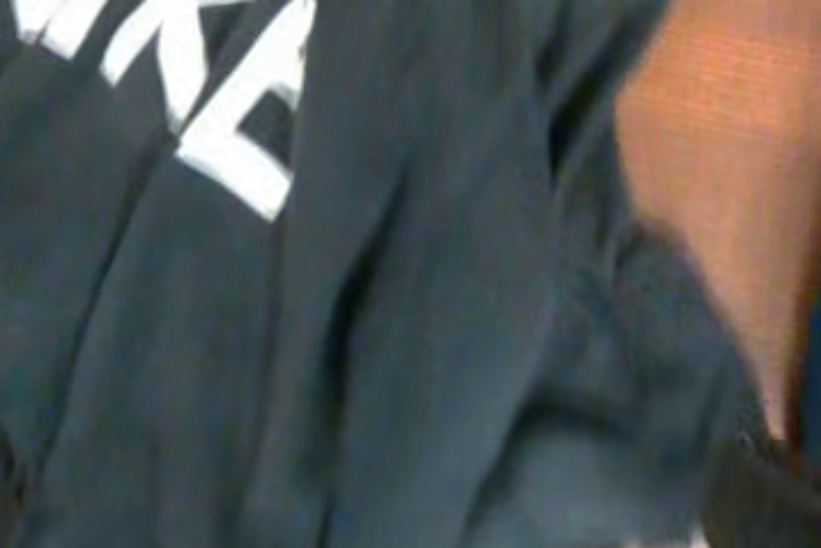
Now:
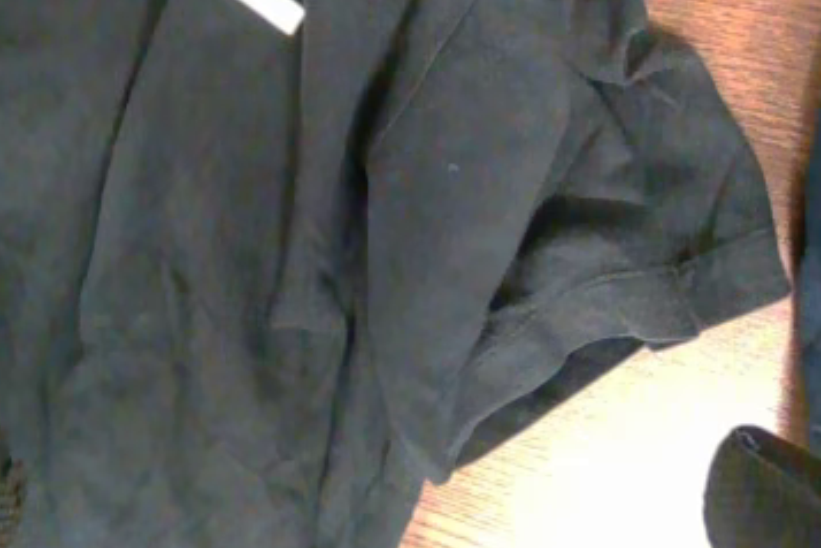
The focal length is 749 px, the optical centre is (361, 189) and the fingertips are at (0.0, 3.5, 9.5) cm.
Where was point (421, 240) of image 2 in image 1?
[403, 431]
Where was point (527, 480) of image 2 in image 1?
out of view
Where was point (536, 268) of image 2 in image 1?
[522, 467]
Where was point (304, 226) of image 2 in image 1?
[282, 405]
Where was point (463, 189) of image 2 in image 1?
[447, 381]
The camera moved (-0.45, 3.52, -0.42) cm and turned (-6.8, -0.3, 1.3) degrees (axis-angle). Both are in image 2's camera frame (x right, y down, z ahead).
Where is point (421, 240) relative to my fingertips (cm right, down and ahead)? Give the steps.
Match in image 1: (403, 431)
Lens distortion: small
Corrected for the turn = (403, 431) rotated by (6.8, 0.3, -1.3) degrees = (410, 335)
Shift in y = 335 − 240 = 95 px
Pixels from centre = 335 − 189 = 146 px
Depth = (focal length × move down − pixels from centre × move ahead) / shift = (749 × 3.52 − 146 × (-0.42)) / 95 = (2636.48 − (-61.32)) / 95 = 2697.8 / 95 = 28.4 cm
Right of the camera = (x − centre x) × depth / focal length = (421 − 361) × 28.4 / 749 = 2.3 cm
Down from the camera = (y − centre y) × depth / focal length = (240 − 189) × 28.4 / 749 = 1.9 cm
Offset = (right, down, depth) − fingertips = (2.3, 1.9, 28.4) − (0.0, 3.5, 9.5) = (2.3, -1.6, 18.9) cm
Would closing now pinch that exact spot? no
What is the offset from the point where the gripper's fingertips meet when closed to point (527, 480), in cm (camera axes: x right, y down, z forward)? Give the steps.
Match in image 1: out of view, so can't triangulate
Depth by eye ≈ 29.2 cm
Right of the camera = (x − centre x) × depth / focal length = (527 − 361) × 29.2 / 749 = 6.5 cm
Down from the camera = (y − centre y) × depth / focal length = (480 − 189) × 29.2 / 749 = 11.3 cm
Offset = (right, down, depth) − fingertips = (6.5, 11.3, 29.2) − (0.0, 3.5, 9.5) = (6.5, 7.8, 19.7) cm
Would closing now pinch that exact spot? no
